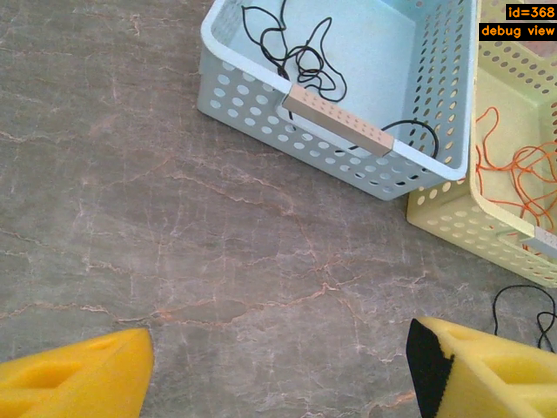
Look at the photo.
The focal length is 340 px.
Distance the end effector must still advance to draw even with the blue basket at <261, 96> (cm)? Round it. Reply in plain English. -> The fingertips would draw even with the blue basket at <261, 96> after a forward move of 18cm.
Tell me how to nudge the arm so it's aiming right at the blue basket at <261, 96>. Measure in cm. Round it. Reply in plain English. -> Aiming the tool tip at the blue basket at <261, 96> without moving forward requires 1cm to the left and 4cm up.
